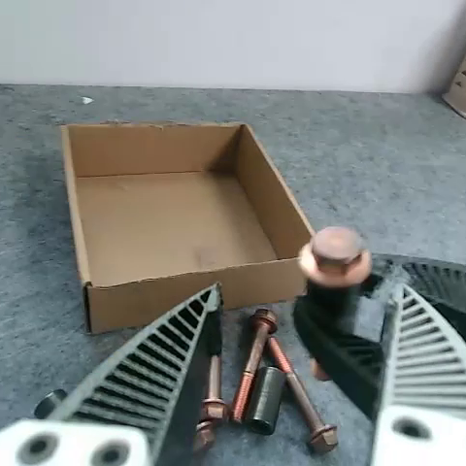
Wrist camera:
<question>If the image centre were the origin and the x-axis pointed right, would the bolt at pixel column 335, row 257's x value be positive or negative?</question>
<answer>positive</answer>
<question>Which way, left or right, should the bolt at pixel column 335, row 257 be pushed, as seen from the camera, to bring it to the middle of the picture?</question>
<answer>left</answer>
